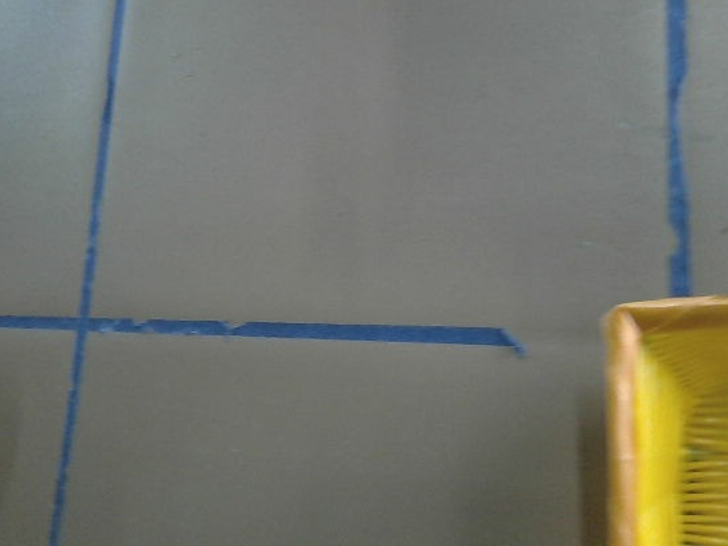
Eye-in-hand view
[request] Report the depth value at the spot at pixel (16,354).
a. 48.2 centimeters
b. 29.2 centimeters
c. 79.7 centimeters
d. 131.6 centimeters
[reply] a.
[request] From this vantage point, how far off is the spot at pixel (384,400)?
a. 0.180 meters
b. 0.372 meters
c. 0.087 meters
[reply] b.
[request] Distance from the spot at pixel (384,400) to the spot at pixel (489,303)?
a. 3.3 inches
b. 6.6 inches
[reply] a.
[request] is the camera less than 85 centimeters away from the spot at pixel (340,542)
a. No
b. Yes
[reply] b.
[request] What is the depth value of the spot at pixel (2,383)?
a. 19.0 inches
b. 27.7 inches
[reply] a.
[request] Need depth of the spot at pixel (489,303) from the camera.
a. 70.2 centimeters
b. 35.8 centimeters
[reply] b.
